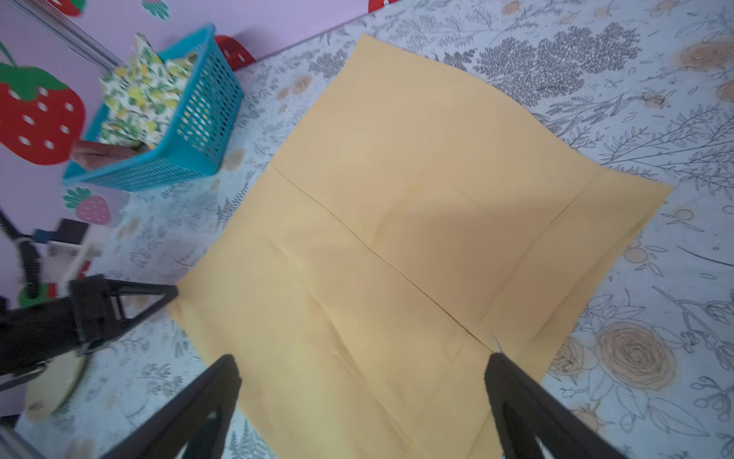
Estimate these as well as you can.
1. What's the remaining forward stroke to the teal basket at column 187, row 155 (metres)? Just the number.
0.350
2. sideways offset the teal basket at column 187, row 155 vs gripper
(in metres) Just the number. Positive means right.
-0.272
